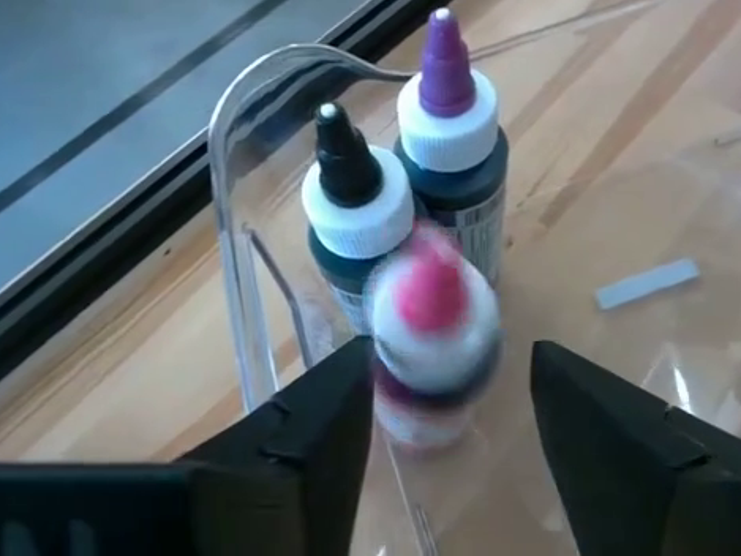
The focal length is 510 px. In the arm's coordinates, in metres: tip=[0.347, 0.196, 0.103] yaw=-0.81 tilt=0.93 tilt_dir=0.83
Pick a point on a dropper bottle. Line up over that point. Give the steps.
Dropper bottle: at (354, 193)
Going straight down, the gripper lands at: (463, 364)
Offset right in the image ≈ -0.021 m
Offset up in the image ≈ 0.034 m
Image right, in the arm's axes = (cos(yaw), sin(yaw)) = (cos(-0.81), sin(-0.81)) = (0.689, -0.724)
Image up, in the arm's axes = (-sin(yaw), cos(yaw)) = (0.724, 0.689)
Move = offset right × image right + offset up × image up = -0.021 × (0.689, -0.724) + 0.034 × (0.724, 0.689) = (0.010, 0.039) m
New position = tip + move = (0.347, 0.196) + (0.010, 0.039) = (0.357, 0.235) m
Length of the move = √(0.010² + 0.039²) = 0.040 m
Already lined up (within 0.02 m)? 0.040 ≥ 0.02, so no
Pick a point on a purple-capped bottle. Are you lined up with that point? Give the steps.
Purple-capped bottle: at (452, 139)
Going straight down, the gripper lands at: (463, 364)
Offset right in the image ≈ 0.001 m
Offset up in the image ≈ 0.050 m
Image right, in the arm's axes = (cos(yaw), sin(yaw)) = (cos(-0.81), sin(-0.81)) = (0.689, -0.724)
Image up, in the arm's axes = (-sin(yaw), cos(yaw)) = (0.724, 0.689)
Move = offset right × image right + offset up × image up = 0.001 × (0.689, -0.724) + 0.050 × (0.724, 0.689) = (0.037, 0.034) m
New position = tip + move = (0.347, 0.196) + (0.037, 0.034) = (0.384, 0.230) m
Length of the move = √(0.037² + 0.034²) = 0.050 m
Lined up (within 0.02 m)? 0.050 ≥ 0.02, so no
